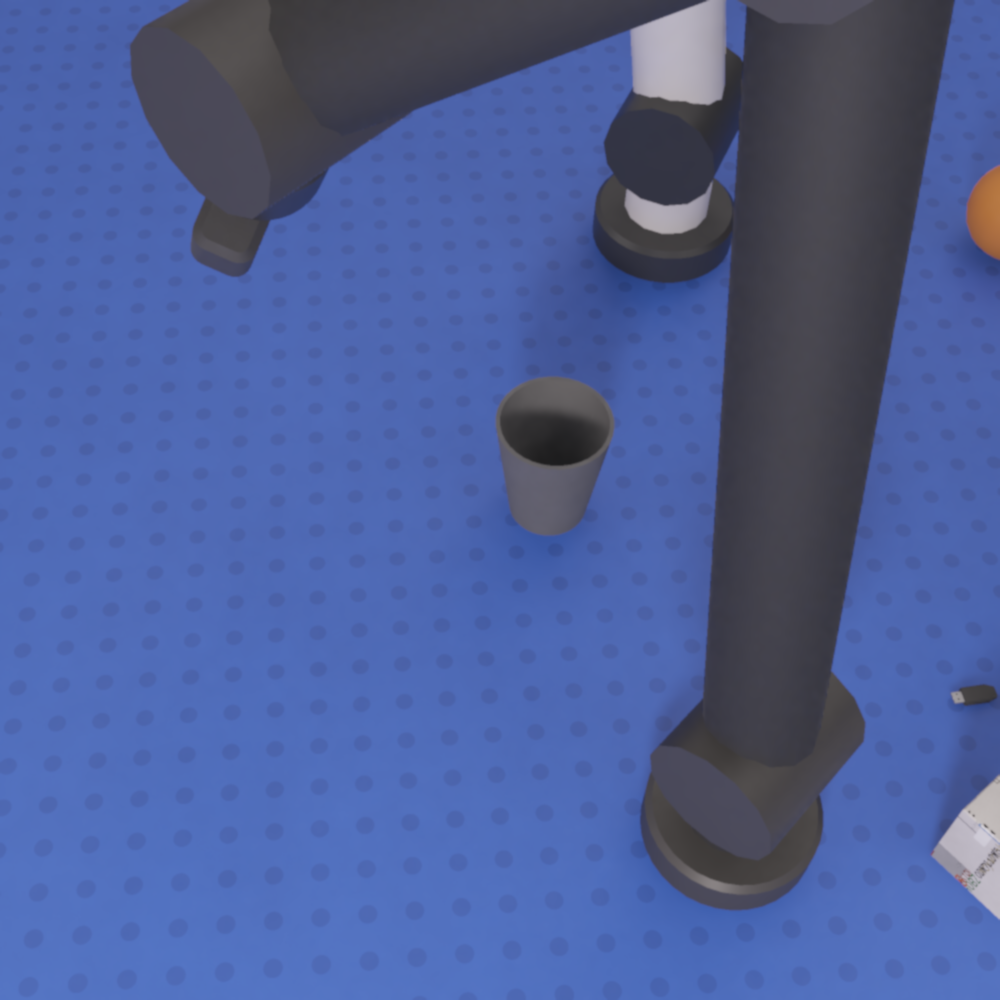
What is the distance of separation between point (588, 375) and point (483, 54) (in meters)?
0.609

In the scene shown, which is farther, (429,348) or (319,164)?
(429,348)

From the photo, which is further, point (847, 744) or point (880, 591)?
point (880, 591)

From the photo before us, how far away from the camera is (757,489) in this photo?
0.578m

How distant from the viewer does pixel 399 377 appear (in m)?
1.077

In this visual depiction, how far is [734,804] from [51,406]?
1.972 feet

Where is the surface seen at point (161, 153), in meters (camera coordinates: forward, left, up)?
(1.218, 0.293, 0.300)

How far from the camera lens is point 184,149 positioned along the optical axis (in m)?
0.570

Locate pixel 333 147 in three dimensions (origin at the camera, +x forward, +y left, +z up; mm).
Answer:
(555, 66, 139)

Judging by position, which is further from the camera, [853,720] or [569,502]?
[569,502]

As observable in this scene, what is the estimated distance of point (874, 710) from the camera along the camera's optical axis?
0.921m

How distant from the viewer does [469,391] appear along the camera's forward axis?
107.1 cm

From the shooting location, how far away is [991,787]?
0.816 m

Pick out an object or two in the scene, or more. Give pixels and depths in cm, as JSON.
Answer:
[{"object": "cup", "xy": [552, 438], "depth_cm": 99.7}]

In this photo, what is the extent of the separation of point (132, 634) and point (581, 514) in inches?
12.50

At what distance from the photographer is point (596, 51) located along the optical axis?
4.315ft

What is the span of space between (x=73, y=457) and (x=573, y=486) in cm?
37.1

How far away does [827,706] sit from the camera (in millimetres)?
757
